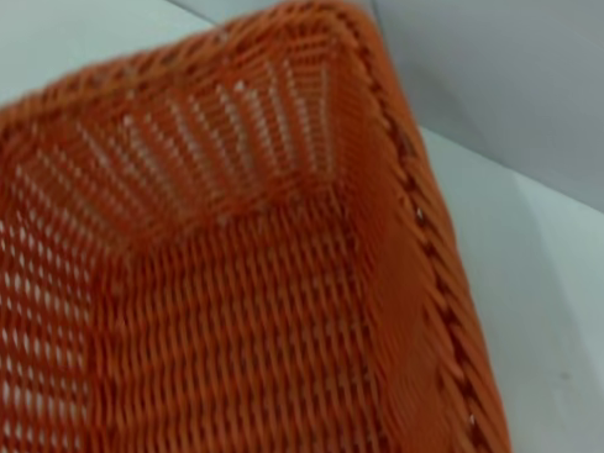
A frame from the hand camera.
(1) Which of these two is further from the camera: the point at 116,337, the point at 216,16?
Solution: the point at 216,16
(2) How far is the point at 54,66 from me, looking through this camera?
Solution: 528 mm
(3) how far apart the point at 271,203 and the point at 216,16
Solution: 163 mm
